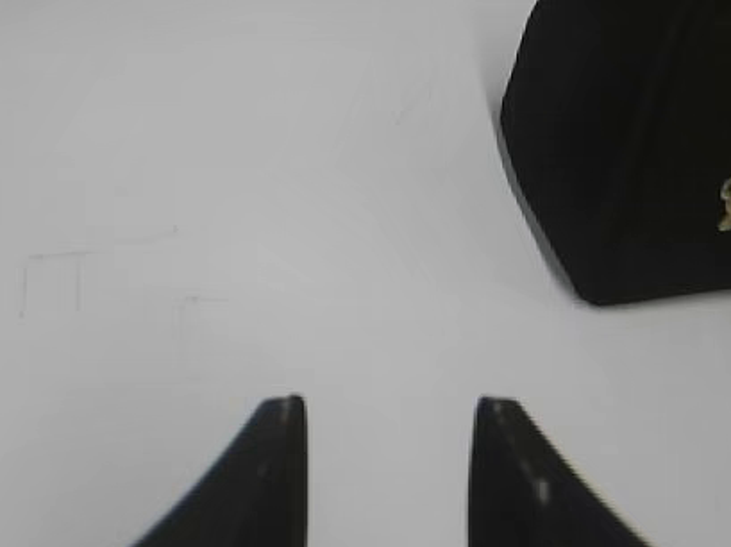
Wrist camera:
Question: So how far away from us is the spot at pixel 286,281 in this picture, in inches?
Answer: 18.3 in

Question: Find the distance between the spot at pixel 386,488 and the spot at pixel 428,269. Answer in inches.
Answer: 5.0 in

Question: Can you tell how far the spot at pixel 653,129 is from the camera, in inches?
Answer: 15.6 in

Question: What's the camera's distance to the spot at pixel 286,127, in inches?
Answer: 21.4 in

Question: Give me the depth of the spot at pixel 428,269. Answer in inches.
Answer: 18.6 in

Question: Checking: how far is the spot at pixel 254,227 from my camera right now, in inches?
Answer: 19.2 in

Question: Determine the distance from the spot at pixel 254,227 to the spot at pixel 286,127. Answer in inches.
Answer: 3.4 in

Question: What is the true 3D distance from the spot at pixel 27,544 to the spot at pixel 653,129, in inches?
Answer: 12.8 in

